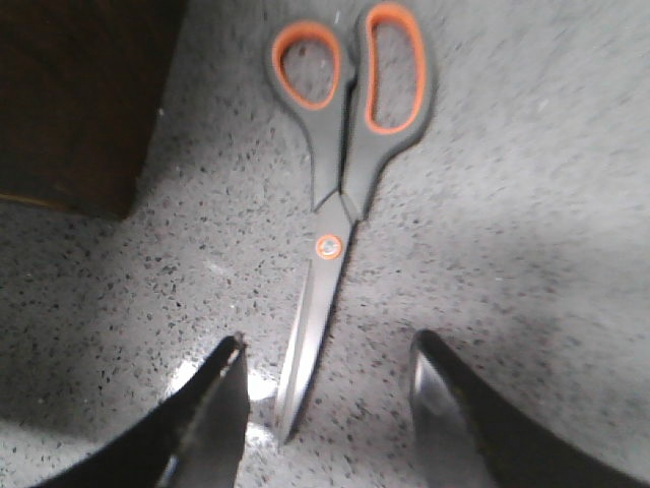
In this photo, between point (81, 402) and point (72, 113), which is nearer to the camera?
point (72, 113)

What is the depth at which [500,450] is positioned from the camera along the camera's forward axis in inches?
2.71

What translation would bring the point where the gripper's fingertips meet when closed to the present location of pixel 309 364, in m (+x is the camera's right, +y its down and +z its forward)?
(-0.009, 0.021, 0.083)

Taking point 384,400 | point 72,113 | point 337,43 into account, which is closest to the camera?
point 72,113

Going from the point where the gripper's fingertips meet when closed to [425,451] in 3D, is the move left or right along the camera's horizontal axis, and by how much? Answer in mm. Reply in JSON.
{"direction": "right", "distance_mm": 19}

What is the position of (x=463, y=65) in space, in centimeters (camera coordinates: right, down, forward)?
(6.3, -7.8, 23.3)

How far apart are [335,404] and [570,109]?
0.543 feet

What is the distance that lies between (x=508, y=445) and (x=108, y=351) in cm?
18.6

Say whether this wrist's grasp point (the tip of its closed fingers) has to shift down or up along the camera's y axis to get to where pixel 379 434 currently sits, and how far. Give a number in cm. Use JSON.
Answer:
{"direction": "down", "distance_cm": 4.9}

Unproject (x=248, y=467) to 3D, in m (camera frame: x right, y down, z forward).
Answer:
(-0.032, 0.093, 0.199)

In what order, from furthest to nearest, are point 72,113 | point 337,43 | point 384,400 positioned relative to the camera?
point 337,43, point 384,400, point 72,113

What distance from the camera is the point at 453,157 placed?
223mm

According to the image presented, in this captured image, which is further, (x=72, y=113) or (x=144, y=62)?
(x=144, y=62)

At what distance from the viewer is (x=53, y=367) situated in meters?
0.212

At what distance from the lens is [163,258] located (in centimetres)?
21.9

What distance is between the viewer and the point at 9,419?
20.9 centimetres

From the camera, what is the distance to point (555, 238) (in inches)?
8.40

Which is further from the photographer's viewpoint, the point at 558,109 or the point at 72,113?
the point at 558,109

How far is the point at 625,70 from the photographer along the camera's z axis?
0.229 m

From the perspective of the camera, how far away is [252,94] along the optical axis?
234mm

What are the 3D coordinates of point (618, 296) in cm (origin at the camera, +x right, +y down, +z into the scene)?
(11.9, 2.6, 20.7)

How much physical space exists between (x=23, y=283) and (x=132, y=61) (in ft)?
0.353

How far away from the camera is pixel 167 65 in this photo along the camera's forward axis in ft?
0.769

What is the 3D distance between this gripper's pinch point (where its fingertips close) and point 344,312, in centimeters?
9.3

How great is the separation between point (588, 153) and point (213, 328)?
180 millimetres

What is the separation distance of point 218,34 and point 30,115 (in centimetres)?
11.6

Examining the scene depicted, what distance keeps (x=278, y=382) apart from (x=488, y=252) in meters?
0.104
